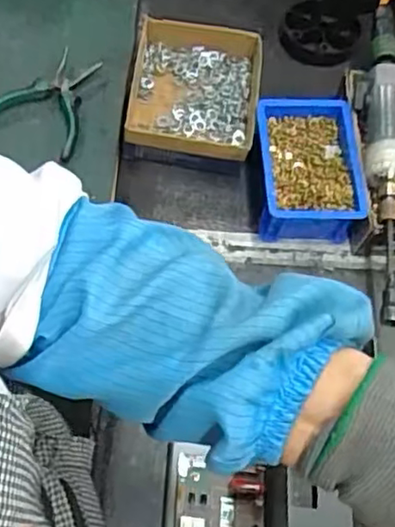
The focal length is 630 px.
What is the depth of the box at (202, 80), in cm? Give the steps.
Edges: (204, 23), (184, 154)
Real size ≈ 14.8 cm
Size in pixels = √((204 - 184)² + (154 - 23)²) = 133 px
Depth = focal length × real size / size in pixels = 630 × 14.8 / 133 = 70.1 cm
